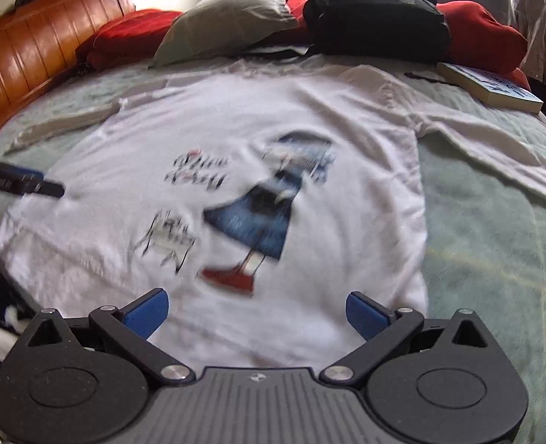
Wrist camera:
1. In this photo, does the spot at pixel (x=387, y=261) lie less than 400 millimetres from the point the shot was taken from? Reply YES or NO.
YES
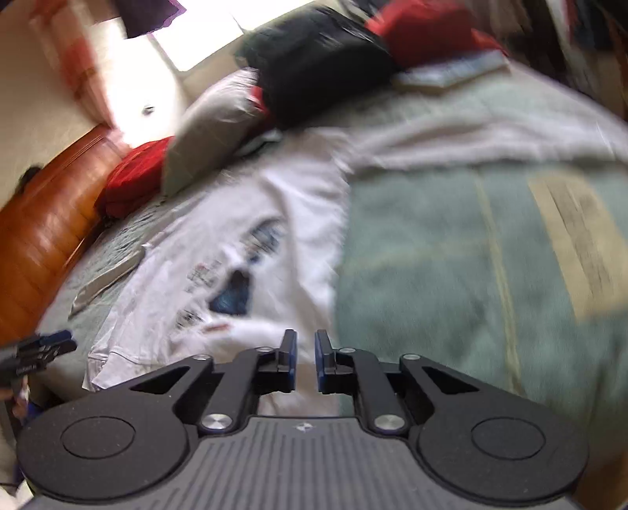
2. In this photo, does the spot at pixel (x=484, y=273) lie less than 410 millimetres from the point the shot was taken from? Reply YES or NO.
YES
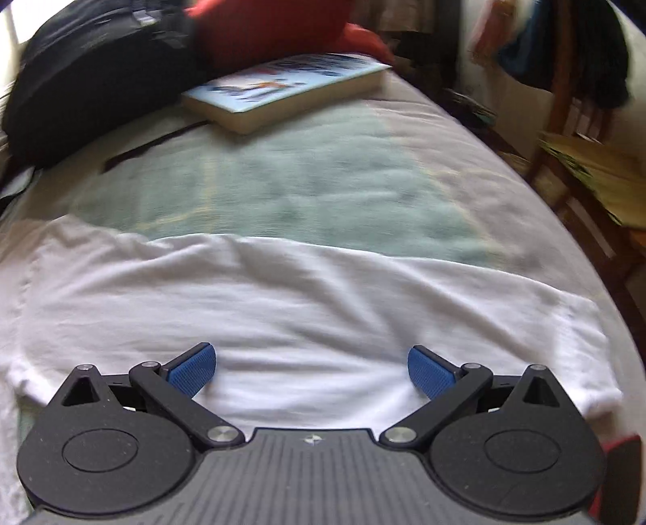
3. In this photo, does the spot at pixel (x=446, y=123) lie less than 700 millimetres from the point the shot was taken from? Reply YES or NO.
YES
